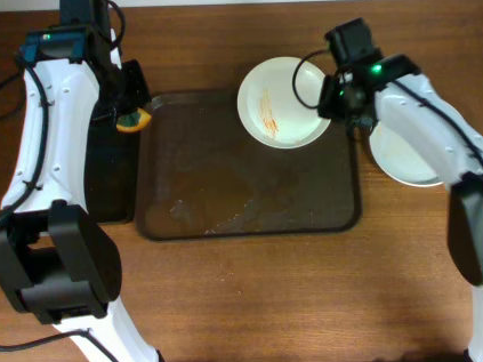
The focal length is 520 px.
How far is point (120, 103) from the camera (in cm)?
74.3
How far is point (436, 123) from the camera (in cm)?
57.1
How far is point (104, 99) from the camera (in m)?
0.70
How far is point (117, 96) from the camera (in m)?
0.71
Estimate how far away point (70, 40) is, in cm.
56.7
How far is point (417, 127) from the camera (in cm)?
58.9
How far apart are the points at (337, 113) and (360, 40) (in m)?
0.15
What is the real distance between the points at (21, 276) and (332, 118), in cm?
50.7
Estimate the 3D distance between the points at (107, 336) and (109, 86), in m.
0.31
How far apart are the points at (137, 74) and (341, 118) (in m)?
0.32
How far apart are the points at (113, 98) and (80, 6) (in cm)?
13.0
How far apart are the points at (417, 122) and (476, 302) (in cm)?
22.9
